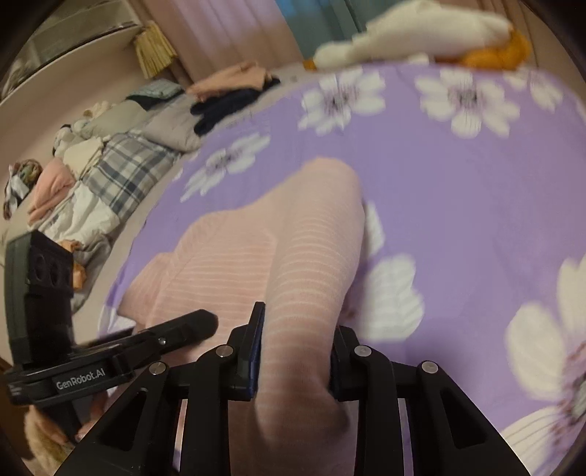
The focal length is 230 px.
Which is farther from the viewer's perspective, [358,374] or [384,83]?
[384,83]

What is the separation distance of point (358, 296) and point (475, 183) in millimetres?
202

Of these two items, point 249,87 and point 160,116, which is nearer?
point 249,87

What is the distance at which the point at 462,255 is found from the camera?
0.155 meters

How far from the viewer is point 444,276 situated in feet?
0.501

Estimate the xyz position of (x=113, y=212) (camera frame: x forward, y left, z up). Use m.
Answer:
(0.569, 0.593, 0.130)

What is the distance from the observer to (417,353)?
0.128 meters

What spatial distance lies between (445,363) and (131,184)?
2.998 feet

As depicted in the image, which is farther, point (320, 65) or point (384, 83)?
point (320, 65)

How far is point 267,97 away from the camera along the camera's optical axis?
582 mm

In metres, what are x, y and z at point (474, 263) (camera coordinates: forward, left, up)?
(0.145, -0.152, -0.010)

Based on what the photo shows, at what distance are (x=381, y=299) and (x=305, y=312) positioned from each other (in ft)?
0.345

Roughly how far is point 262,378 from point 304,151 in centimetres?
39.1

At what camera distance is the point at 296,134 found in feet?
1.493

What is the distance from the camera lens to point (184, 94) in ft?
3.299

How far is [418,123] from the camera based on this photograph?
0.304 metres

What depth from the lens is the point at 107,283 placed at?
16.22 inches

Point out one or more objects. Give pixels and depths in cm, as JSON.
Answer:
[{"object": "plaid quilt", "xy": [125, 168], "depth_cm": 62.4}]
